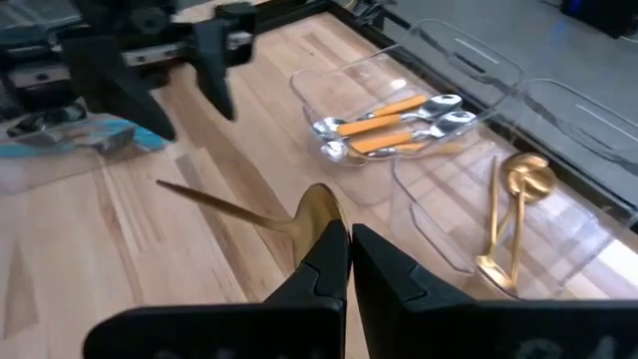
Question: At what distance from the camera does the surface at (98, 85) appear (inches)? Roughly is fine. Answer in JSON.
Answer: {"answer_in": 8}

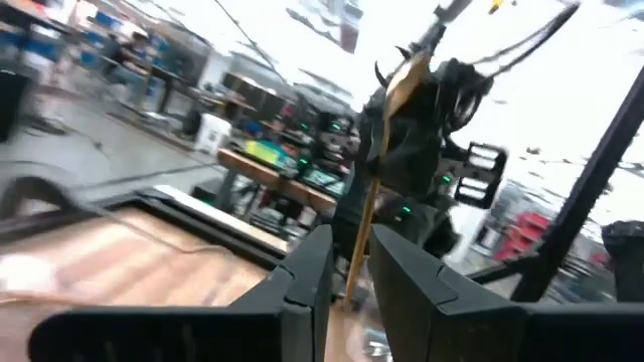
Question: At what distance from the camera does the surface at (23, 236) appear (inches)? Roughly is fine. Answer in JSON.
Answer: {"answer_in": 15}

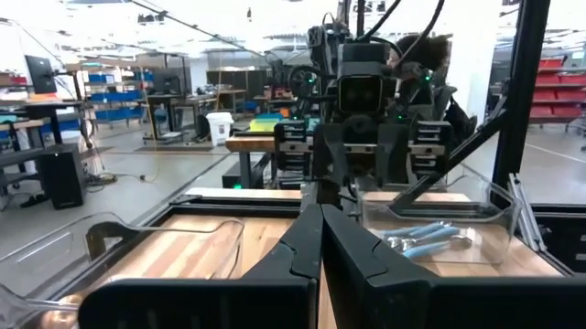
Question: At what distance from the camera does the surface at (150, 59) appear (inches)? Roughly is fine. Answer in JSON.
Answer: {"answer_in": 199}

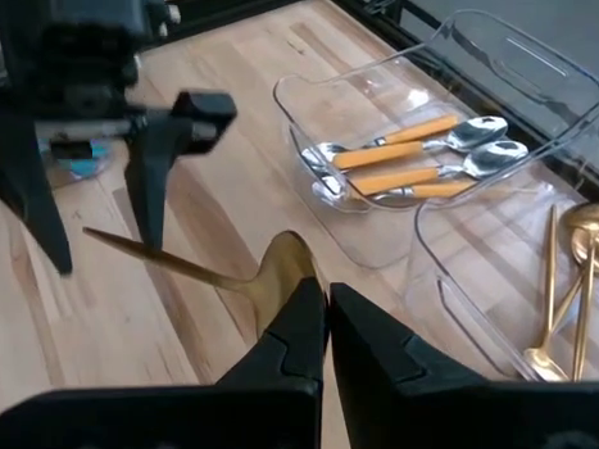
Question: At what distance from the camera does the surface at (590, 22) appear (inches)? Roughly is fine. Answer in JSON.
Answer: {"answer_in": 85}

